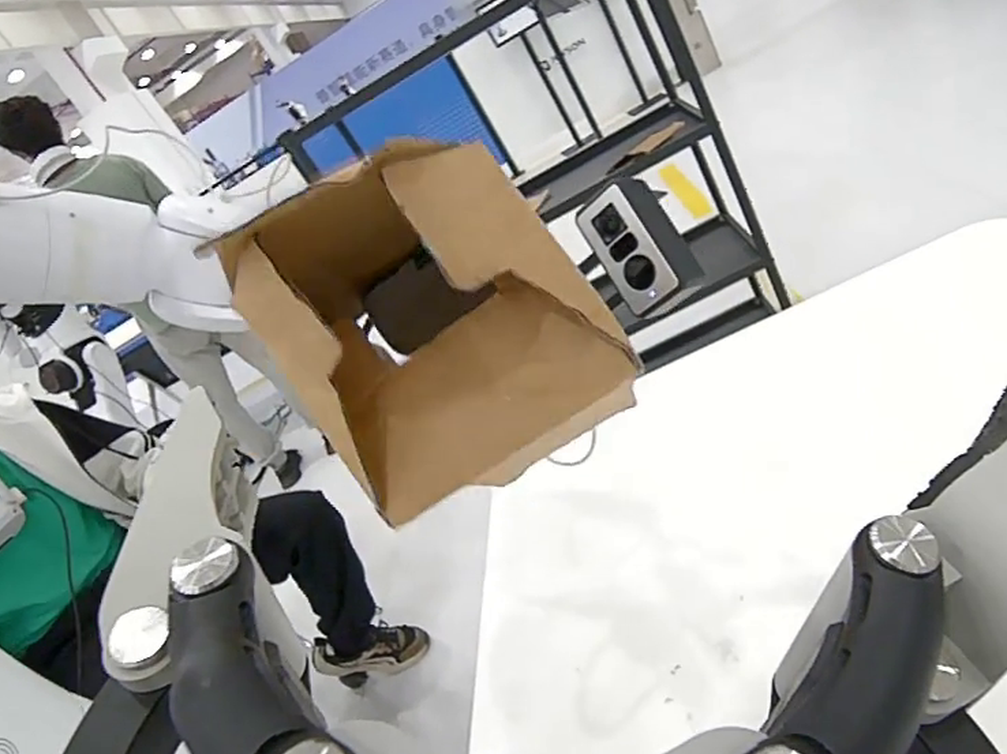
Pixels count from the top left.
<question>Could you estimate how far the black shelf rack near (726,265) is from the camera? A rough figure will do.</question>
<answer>1477 millimetres</answer>
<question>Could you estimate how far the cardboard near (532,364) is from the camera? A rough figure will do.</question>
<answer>175 millimetres</answer>
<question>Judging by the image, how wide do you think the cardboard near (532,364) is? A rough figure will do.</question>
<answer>79 millimetres</answer>
